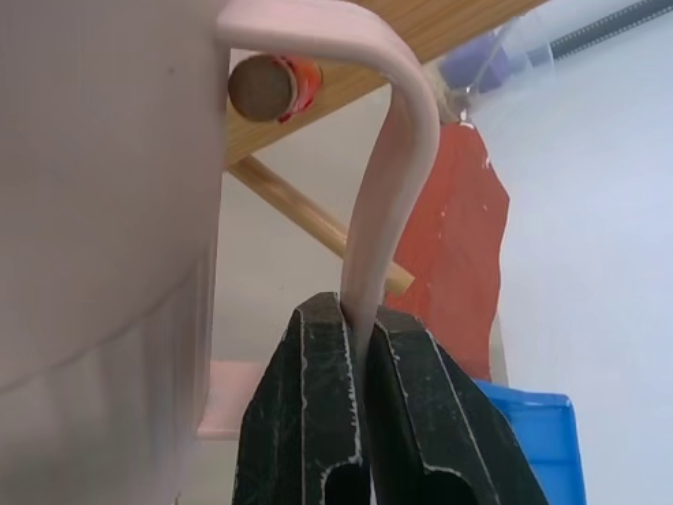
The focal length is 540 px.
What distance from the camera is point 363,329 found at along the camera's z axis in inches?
3.16

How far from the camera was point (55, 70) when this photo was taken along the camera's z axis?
60 mm

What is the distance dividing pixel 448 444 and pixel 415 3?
9.6cm

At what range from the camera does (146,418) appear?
86 mm

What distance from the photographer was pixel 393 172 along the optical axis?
2.79 inches

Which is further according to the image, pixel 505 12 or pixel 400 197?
pixel 505 12

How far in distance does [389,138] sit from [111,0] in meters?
0.038

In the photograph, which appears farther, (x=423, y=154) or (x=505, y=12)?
(x=505, y=12)

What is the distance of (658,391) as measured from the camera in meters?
0.578

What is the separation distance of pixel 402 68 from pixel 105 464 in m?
0.075

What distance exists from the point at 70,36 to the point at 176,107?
1.6 centimetres

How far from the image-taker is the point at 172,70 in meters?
0.068

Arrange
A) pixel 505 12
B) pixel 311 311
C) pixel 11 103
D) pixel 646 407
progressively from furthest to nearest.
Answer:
1. pixel 646 407
2. pixel 505 12
3. pixel 311 311
4. pixel 11 103

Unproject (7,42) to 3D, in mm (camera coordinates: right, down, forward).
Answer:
(-36, -23, 57)

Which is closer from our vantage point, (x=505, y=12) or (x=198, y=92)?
(x=198, y=92)

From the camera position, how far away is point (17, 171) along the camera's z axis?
0.063m

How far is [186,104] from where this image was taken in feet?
0.237

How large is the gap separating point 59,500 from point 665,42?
2.734ft

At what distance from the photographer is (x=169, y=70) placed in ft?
0.224

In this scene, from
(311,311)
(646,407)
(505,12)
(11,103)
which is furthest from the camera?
(646,407)

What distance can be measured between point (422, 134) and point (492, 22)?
64 millimetres

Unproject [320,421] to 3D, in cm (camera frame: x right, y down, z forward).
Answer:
(-0.2, 1.9, 6.2)

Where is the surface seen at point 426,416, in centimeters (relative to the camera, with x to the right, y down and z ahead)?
(1.1, 1.9, 6.4)
